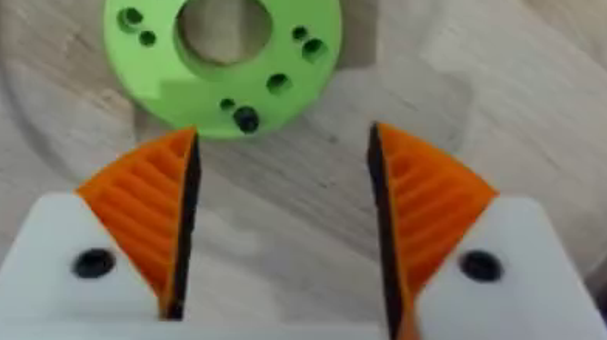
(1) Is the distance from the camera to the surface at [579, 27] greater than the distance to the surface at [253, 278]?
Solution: no
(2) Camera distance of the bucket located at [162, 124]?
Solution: can't see any bucket
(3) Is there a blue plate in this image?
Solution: no
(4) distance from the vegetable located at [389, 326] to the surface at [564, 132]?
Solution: no vegetable in view
